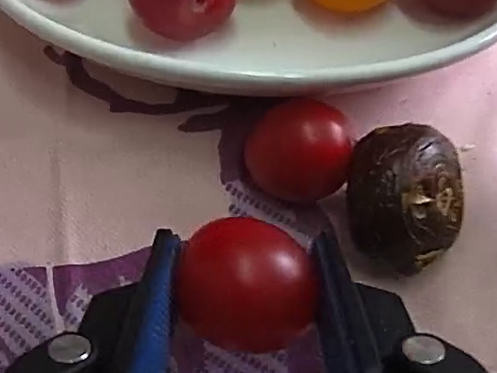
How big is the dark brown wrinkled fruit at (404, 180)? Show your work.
Actual size ~ 4.1 cm
Endpoints: (404, 123), (404, 274)
Size in pixels = 274 - 123 = 151 px
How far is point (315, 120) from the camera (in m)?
0.15
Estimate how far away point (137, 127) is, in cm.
17.4
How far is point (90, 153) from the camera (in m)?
0.17
